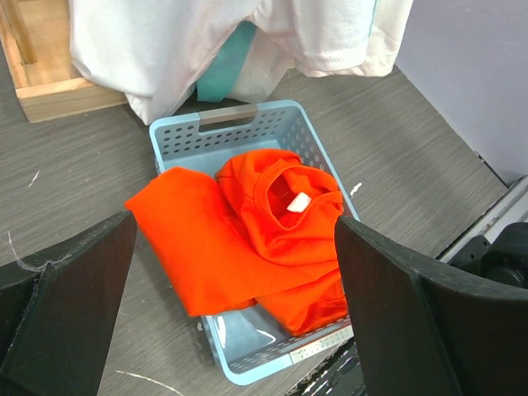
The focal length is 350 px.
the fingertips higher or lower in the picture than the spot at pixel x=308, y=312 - higher
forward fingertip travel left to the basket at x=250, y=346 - 0.029 m
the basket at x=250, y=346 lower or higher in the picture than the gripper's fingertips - lower
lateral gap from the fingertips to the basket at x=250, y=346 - 0.015 m to the right
